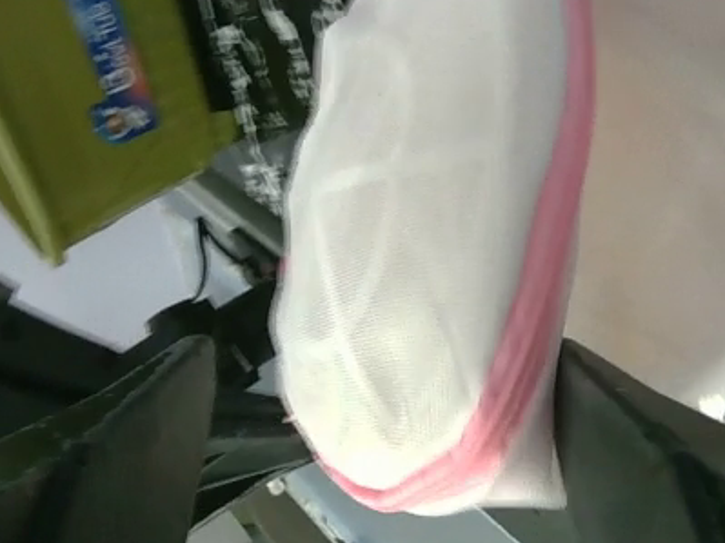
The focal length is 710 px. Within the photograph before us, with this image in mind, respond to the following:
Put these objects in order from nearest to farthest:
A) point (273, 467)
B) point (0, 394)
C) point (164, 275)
point (0, 394)
point (273, 467)
point (164, 275)

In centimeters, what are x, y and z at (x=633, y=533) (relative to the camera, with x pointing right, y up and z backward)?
(3.8, -3.6, -9.8)

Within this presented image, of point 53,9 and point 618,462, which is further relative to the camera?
point 53,9

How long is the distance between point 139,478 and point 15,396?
5.28 inches

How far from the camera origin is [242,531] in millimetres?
2604

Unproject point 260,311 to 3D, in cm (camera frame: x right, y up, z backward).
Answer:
(-8.5, -3.3, -59.8)

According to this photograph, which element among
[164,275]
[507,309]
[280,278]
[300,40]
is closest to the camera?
[507,309]

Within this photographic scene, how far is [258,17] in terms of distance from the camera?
0.454 meters

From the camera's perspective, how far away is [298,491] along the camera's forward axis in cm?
102.2

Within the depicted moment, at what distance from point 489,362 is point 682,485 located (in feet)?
0.169

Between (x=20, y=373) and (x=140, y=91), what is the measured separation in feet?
1.033

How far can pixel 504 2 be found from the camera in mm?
133

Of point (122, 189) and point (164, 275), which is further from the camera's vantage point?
point (164, 275)

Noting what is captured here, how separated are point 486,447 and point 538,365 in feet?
0.060

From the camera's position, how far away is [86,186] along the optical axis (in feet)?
1.609

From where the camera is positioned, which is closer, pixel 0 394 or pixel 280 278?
pixel 0 394

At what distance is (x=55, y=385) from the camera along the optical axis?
0.746 feet

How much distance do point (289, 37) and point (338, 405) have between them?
0.326 meters

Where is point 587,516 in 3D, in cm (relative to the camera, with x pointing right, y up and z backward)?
(3.9, -4.2, -12.1)

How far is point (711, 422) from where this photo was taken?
0.095m

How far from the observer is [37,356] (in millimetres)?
228

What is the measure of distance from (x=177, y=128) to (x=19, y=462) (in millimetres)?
469

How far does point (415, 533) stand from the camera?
703 millimetres
